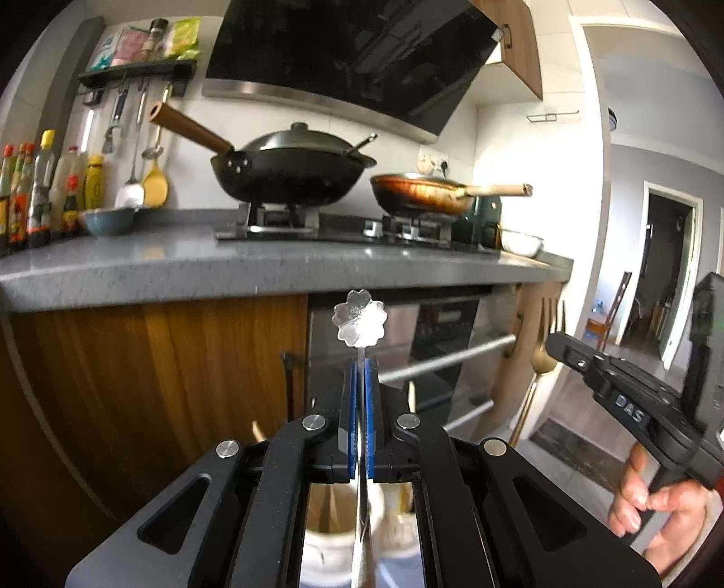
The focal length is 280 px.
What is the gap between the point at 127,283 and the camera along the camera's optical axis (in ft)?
0.691

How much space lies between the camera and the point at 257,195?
0.488 metres

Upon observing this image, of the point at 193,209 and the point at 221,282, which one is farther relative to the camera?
the point at 193,209

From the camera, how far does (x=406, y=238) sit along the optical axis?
60.4 centimetres

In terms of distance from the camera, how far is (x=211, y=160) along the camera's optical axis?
46.8 centimetres

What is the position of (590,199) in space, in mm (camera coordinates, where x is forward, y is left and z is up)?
(754, -879, 385)

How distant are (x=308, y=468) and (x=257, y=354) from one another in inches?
12.24

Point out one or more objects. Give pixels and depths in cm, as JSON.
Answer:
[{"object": "silver utensil", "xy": [361, 324], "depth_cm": 12.6}, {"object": "gold fork", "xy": [541, 362], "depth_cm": 17.8}]

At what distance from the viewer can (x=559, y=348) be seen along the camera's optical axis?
167 mm

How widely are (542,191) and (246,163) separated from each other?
1.117 meters

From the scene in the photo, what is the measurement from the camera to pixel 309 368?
40.0 cm

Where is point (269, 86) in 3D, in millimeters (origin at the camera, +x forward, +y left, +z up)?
(611, 275, 628)

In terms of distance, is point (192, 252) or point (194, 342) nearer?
point (192, 252)

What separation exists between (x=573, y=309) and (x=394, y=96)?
103.9cm

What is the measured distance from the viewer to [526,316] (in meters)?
0.765

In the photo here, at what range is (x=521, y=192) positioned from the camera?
487 millimetres

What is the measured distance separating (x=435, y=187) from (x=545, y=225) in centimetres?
65.7

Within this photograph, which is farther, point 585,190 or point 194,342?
point 585,190
